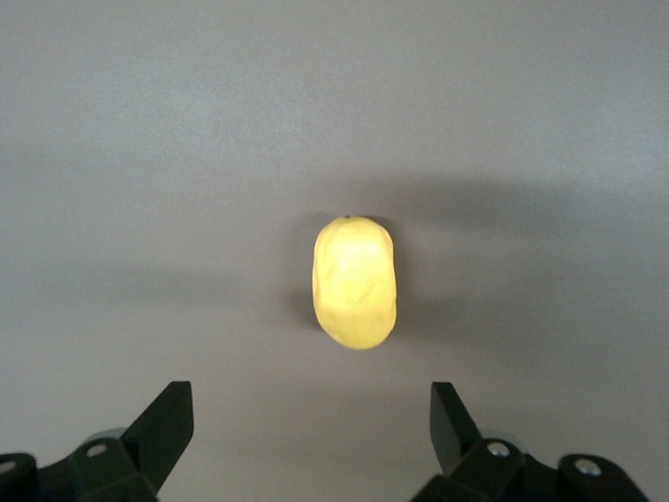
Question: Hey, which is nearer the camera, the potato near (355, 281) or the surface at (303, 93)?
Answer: The potato near (355, 281).

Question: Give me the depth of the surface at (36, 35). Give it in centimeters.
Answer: 26.1 cm.

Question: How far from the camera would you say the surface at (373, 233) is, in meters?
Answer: 0.217 m.

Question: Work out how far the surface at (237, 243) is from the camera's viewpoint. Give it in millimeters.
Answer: 287 mm.

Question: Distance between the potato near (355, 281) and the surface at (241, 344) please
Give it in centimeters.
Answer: 13.2 cm.

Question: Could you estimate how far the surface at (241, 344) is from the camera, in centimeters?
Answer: 30.2 cm.

